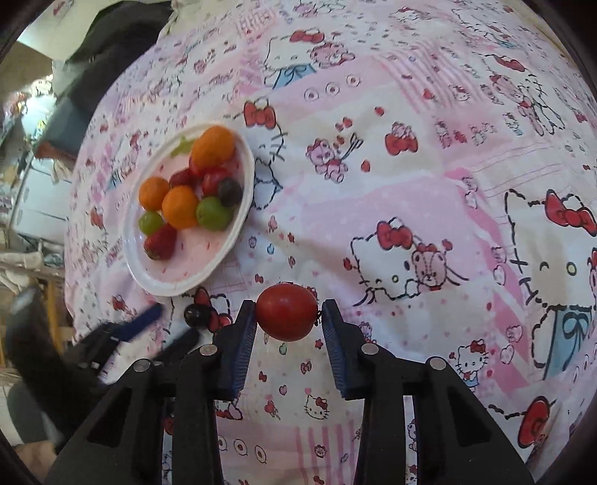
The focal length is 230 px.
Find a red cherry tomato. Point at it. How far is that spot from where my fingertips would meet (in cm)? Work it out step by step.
Where the fingertips would meet: at (291, 311), depth ~ 12.9 cm
Red cherry tomato: at (286, 312), depth ~ 10.8 cm
Ahead = object depth - fingertip depth = 10.8 - 12.9 = -2.1 cm
Right of the fingertips ~ -0.2 cm
Down from the fingertips ~ -0.6 cm
Straight-line distance = sqrt(ahead**2 + right**2 + down**2) = sqrt((-2.1)**2 + (-0.2)**2 + (-0.6)**2) = 2.2 cm
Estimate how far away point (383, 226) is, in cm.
14.1
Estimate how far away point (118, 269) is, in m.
0.247
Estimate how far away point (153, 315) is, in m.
0.190
